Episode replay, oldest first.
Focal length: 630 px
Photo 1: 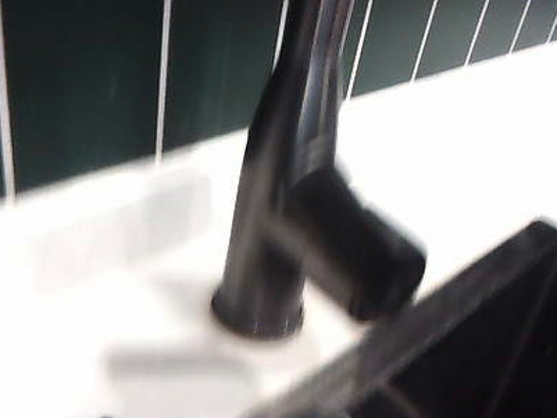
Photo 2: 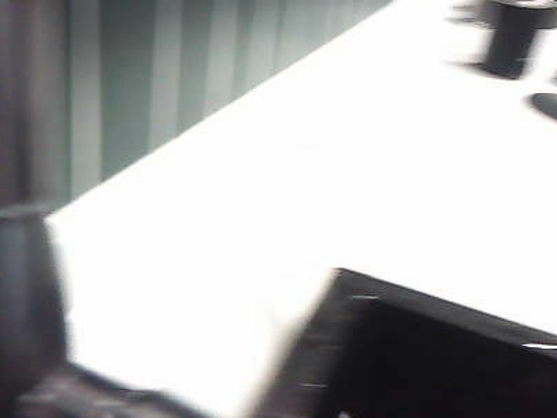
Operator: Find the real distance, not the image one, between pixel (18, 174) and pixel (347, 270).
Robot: 28.6 cm
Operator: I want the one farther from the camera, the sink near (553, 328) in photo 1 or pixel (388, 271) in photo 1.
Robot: The sink near (553, 328) in photo 1
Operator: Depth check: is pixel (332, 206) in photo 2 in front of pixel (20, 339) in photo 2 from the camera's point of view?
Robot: No
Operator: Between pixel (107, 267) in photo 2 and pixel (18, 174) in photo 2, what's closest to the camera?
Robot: Pixel (18, 174) in photo 2
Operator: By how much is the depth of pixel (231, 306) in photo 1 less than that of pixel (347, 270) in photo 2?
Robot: 10.2 cm
